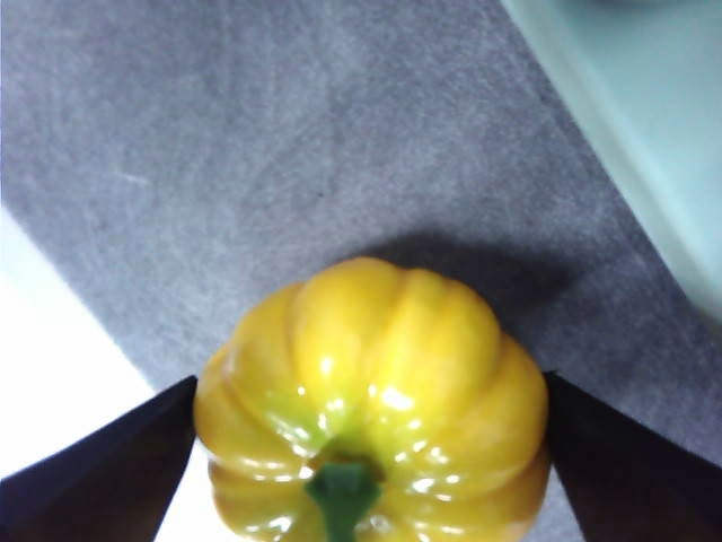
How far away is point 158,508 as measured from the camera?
10.2cm

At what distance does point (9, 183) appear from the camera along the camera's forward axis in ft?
0.52

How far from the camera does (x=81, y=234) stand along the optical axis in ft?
0.52

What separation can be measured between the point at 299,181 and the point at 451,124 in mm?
44

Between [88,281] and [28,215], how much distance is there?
27 mm

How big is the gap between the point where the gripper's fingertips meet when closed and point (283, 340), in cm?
3.0

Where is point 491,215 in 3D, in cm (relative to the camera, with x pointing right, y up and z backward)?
(3.2, 1.4, -13.4)

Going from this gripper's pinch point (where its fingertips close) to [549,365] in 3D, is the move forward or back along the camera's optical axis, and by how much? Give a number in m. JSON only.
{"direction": "forward", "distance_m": 0.018}

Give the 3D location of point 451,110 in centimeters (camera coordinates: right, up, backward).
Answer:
(2.1, 4.0, -12.9)

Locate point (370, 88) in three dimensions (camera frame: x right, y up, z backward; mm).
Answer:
(0, 46, -131)

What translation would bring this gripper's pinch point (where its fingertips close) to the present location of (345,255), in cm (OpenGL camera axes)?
(-0.8, 3.3, -2.1)

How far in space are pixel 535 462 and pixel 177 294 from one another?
11.1 centimetres

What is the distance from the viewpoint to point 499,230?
135 mm

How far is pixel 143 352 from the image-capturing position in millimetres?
164

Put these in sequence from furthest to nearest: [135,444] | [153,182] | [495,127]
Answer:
[153,182]
[495,127]
[135,444]

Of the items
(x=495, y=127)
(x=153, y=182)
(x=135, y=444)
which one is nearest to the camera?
(x=135, y=444)

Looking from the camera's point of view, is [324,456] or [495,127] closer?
[324,456]

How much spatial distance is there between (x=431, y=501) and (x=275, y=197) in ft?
0.29

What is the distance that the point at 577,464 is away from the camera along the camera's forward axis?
0.10 metres

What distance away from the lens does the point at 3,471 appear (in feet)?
0.62

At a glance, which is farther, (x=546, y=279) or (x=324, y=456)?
(x=546, y=279)

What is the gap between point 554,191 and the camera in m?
0.13

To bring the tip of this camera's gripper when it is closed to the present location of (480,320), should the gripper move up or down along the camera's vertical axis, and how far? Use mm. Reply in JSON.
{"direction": "up", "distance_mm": 19}

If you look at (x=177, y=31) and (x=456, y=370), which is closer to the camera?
(x=456, y=370)

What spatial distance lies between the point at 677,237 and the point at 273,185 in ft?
0.32

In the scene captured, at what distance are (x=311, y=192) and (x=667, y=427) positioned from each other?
0.384 feet

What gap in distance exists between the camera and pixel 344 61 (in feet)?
0.43
